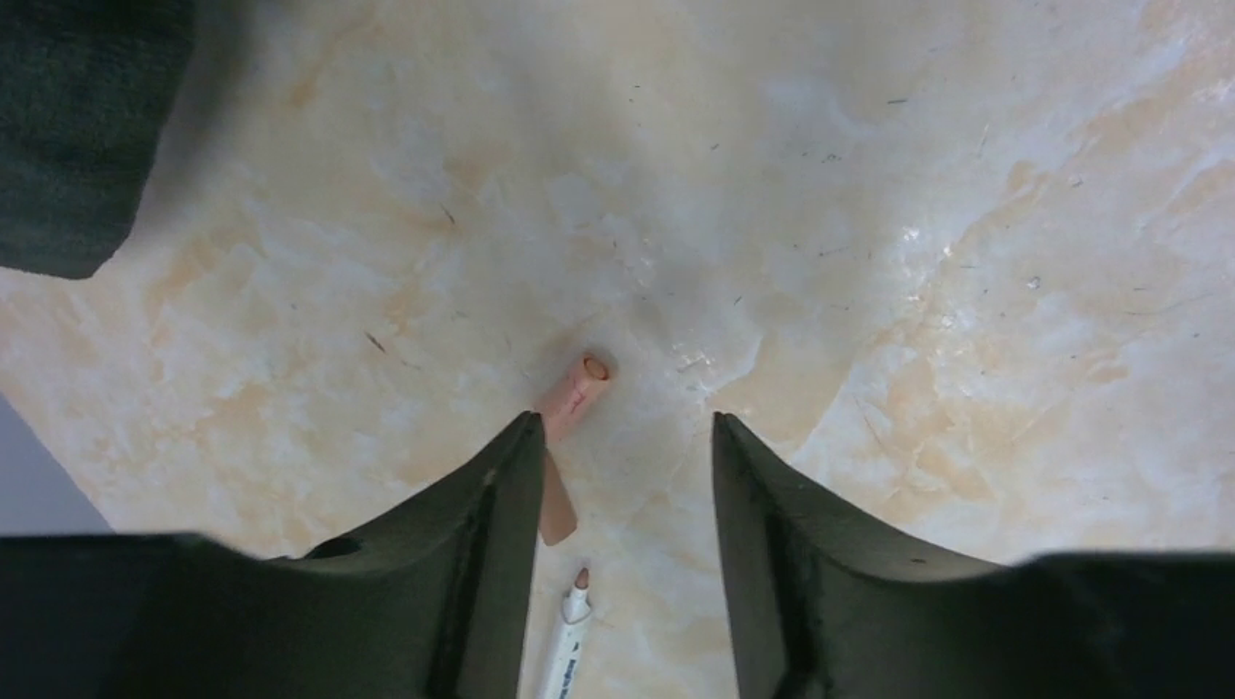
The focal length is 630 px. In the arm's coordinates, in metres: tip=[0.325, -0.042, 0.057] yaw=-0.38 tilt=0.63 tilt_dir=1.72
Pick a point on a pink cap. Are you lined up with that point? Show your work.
Pink cap: pixel (581, 386)
Where the gripper would land if lowered straight down: (675, 374)
Offset right in the image: about -0.026 m
Offset up in the image: about -0.004 m
Image right, in the arm's axes = (cos(yaw), sin(yaw)) = (cos(-0.38), sin(-0.38)) = (0.929, -0.371)
Image up, in the arm's axes = (-sin(yaw), cos(yaw)) = (0.371, 0.929)
Move = offset right * image right + offset up * image up = -0.026 * (0.929, -0.371) + (-0.004) * (0.371, 0.929) = (-0.026, 0.006) m
Goal = tip + move = (0.325, -0.042) + (-0.026, 0.006) = (0.299, -0.036) m
Distance to move = sqrt((-0.026)^2 + 0.006^2) = 0.027 m
Lined up (within 0.02 m)? 0.027 >= 0.02, so no
